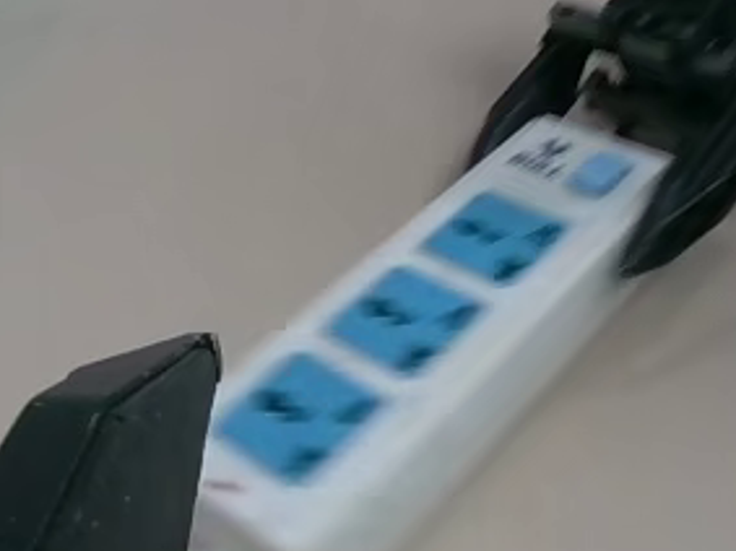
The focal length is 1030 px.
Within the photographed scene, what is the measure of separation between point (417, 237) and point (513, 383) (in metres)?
0.056

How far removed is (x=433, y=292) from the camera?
29.2 centimetres

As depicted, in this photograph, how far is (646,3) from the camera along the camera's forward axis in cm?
33.4

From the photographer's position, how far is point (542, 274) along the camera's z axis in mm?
293

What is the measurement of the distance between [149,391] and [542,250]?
0.225 metres

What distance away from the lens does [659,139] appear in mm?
328

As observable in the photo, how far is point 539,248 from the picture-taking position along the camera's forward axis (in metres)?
0.300

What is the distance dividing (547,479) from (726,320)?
0.082 m

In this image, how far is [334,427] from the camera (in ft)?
0.854

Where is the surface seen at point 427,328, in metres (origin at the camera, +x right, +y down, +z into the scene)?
(0.017, 0.015, 0.282)

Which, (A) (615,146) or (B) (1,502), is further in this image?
(A) (615,146)

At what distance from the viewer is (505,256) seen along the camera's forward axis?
0.985 ft

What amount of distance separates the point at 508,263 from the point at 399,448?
0.234ft

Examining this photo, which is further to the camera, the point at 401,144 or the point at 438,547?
the point at 401,144

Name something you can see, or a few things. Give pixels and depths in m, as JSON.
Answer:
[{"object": "blue switch", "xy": [602, 172], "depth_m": 0.319}, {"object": "strip", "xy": [414, 362], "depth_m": 0.273}]

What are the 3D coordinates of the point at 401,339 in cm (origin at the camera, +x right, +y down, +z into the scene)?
(1.0, 1.8, 28.0)

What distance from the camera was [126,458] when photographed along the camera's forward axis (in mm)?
79
